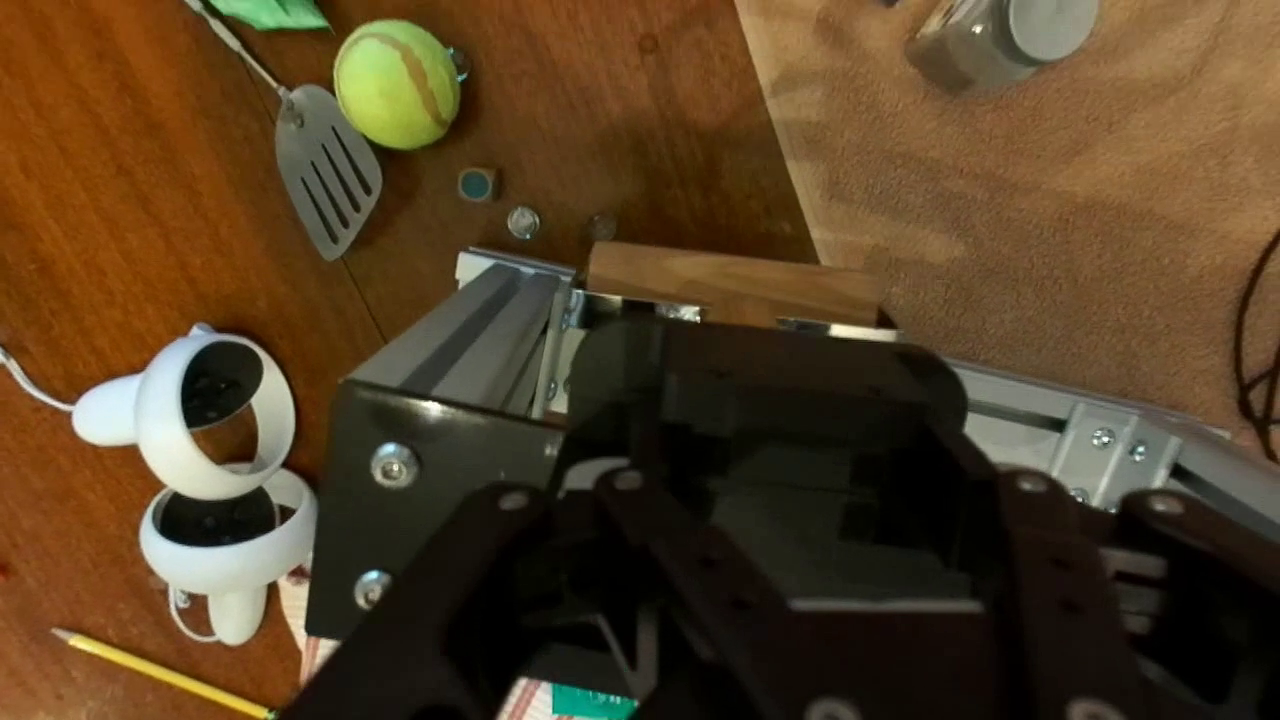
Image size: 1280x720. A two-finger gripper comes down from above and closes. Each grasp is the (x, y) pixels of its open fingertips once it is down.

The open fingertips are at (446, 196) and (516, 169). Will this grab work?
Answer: Yes

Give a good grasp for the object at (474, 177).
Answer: [[445, 181], [517, 186]]

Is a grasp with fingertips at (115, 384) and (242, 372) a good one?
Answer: Yes

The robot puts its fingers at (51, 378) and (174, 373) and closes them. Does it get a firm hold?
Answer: No

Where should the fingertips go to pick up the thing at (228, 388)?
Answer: [[134, 388], [254, 442]]

